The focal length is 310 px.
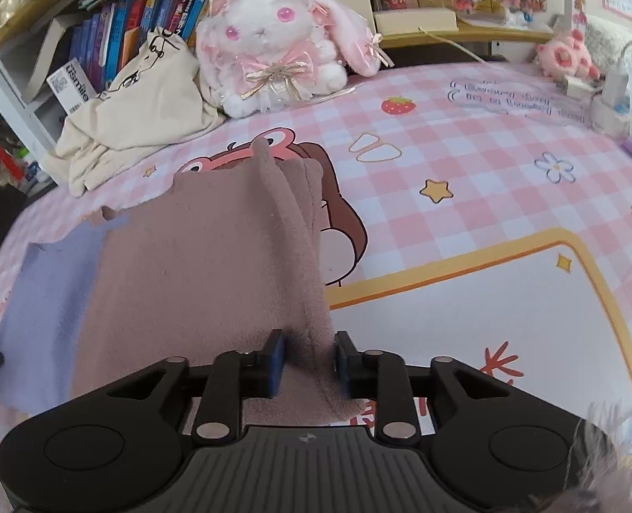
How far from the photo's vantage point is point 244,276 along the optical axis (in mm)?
161

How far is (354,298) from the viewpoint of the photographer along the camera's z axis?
0.191 meters

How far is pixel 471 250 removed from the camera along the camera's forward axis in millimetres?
191

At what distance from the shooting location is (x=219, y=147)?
0.334 meters

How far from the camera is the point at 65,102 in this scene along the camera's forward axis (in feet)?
1.124

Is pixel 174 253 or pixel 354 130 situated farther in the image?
pixel 354 130

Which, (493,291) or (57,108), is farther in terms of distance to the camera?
(57,108)

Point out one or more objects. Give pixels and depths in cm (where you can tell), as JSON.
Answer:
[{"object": "crumpled cream shirt", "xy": [147, 107], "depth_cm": 35.8}, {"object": "small pink plush", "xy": [567, 59]}, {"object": "white plush rabbit", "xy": [274, 48], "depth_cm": 28.8}]

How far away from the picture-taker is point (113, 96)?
14.19 inches

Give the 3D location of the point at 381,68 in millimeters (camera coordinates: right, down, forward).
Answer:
(90, -256, 372)

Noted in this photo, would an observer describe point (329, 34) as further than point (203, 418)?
Yes

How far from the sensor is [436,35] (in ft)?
1.120

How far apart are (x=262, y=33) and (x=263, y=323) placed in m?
0.298

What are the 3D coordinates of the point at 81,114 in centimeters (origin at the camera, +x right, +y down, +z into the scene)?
(-35.4, -22.0, 34.9)

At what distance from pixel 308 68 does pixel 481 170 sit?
21.7 cm

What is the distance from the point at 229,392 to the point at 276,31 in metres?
0.338

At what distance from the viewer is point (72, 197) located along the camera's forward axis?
0.390 metres

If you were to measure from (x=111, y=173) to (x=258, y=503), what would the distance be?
46.0cm
